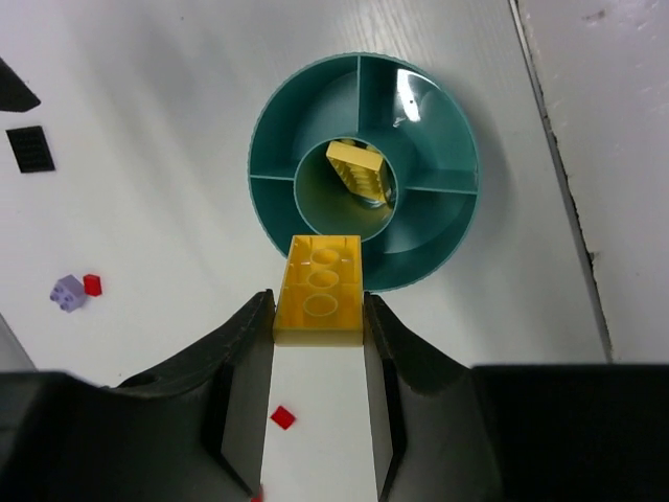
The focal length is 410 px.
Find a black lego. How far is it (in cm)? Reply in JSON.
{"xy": [29, 150], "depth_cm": 44.1}
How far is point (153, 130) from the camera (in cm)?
39.0
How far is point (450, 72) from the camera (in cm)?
29.9
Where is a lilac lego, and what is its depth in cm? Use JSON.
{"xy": [67, 294], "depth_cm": 48.0}
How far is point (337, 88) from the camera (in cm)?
30.2
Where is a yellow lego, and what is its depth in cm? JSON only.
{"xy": [319, 288], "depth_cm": 15.5}
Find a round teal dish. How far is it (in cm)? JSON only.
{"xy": [438, 226], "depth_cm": 31.4}
